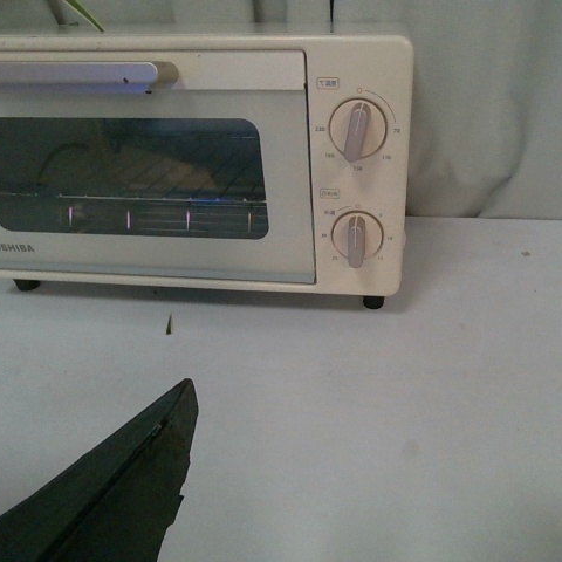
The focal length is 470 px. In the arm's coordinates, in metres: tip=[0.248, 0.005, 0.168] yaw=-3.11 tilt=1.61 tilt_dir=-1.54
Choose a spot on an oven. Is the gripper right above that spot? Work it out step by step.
Oven: at (141, 264)
Spot straight below the gripper: below the picture
Gap right in the picture ≈ -0.169 m
Gap up in the picture ≈ 0.257 m
Picture right, in the arm's axes = (cos(yaw), sin(yaw)) = (cos(-3.11), sin(-3.11)) = (-1.000, -0.032)
Picture up, in the arm's axes = (-sin(yaw), cos(yaw)) = (0.032, -1.000)
Move = gap right * picture right + gap up * picture up = -0.169 * (-1.000, -0.032) + 0.257 * (0.032, -1.000) = (0.177, -0.252) m
Goal = tip + move = (0.248, 0.005) + (0.177, -0.252) = (0.425, -0.247) m
Distance to move = sqrt(0.177^2 + (-0.252)^2) = 0.308 m
Lined up (within 0.02 m)? 0.308 >= 0.02, so no
